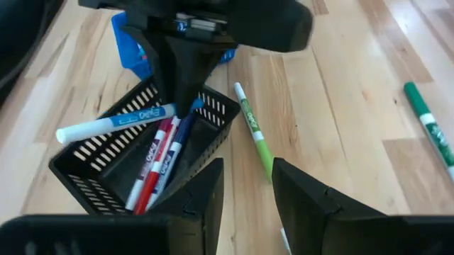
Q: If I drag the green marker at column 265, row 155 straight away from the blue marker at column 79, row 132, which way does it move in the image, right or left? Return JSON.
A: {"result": "right"}
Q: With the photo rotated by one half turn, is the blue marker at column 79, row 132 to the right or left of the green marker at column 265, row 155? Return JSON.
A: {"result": "right"}
